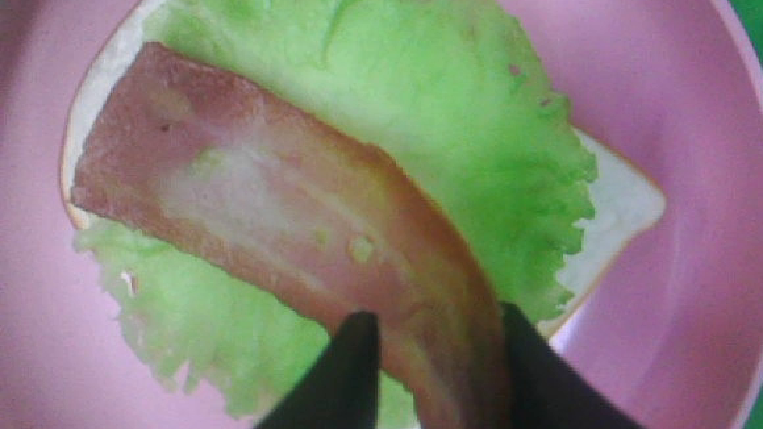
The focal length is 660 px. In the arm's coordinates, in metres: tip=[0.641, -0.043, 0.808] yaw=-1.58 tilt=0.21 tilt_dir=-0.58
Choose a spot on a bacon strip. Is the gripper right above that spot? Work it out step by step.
Bacon strip: at (208, 163)
Spot straight below the gripper: (422, 356)
Gap right in the picture ≈ -0.041 m
Gap up in the picture ≈ 0.032 m
Picture right, in the arm's axes = (cos(yaw), sin(yaw)) = (cos(-1.58), sin(-1.58)) = (-0.009, -1.000)
Picture up, in the arm's axes = (-sin(yaw), cos(yaw)) = (1.000, -0.009)
Move = gap right × picture right + gap up × picture up = -0.041 × (-0.009, -1.000) + 0.032 × (1.000, -0.009) = (0.032, 0.041) m
Goal = tip + move = (0.641, -0.043) + (0.032, 0.041) = (0.673, -0.002) m
Distance to move = √(0.032² + 0.041²) = 0.052 m
Lined up (within 0.02 m)? 0.052 ≥ 0.02, so no
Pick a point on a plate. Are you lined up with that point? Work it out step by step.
Plate: at (638, 34)
Spot straight below the gripper: (422, 356)
Gap right in the picture ≈ 0.065 m
Gap up in the picture ≈ 0.061 m
Picture right, in the arm's axes = (cos(yaw), sin(yaw)) = (cos(-1.58), sin(-1.58)) = (-0.009, -1.000)
Picture up, in the arm's axes = (-sin(yaw), cos(yaw)) = (1.000, -0.009)
Move = gap right × picture right + gap up × picture up = 0.065 × (-0.009, -1.000) + 0.061 × (1.000, -0.009) = (0.060, -0.066) m
Goal = tip + move = (0.641, -0.043) + (0.060, -0.066) = (0.701, -0.109) m
Distance to move = √(0.060² + (-0.066)²) = 0.089 m
Lined up (within 0.02 m)? 0.089 ≥ 0.02, so no
